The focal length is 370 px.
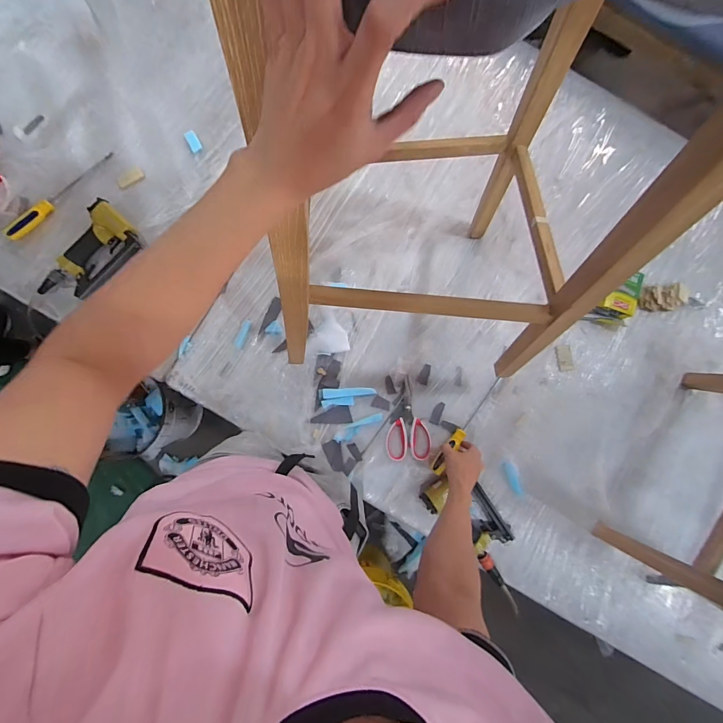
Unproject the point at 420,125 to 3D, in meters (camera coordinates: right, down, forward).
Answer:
(0.144, -0.578, 0.898)

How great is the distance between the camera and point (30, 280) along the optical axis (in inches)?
32.24

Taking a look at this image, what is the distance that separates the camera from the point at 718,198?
322 mm

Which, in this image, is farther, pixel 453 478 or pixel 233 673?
pixel 453 478

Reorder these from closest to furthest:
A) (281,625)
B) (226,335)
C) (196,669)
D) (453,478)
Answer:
(196,669)
(281,625)
(453,478)
(226,335)

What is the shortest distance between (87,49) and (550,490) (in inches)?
58.72

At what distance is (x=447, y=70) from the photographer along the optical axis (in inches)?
35.91

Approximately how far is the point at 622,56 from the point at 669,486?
1733mm

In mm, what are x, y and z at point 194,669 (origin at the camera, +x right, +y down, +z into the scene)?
(-76, 140, 167)

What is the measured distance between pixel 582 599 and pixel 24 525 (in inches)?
41.23

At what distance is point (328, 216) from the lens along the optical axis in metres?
0.869

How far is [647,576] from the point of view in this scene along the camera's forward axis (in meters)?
0.837

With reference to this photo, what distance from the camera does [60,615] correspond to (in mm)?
150

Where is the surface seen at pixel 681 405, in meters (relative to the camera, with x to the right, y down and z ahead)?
(0.768, 0.105, 0.880)

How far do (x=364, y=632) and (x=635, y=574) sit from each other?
3.045ft

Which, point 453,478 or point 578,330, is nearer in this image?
point 453,478

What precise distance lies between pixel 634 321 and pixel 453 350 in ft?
1.447

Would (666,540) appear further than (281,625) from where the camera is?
Yes

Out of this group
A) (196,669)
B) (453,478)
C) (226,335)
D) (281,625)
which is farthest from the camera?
(226,335)

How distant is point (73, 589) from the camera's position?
161 mm

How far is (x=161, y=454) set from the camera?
1.354 metres

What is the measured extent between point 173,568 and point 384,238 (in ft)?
2.588

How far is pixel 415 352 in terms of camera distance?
2.785 ft
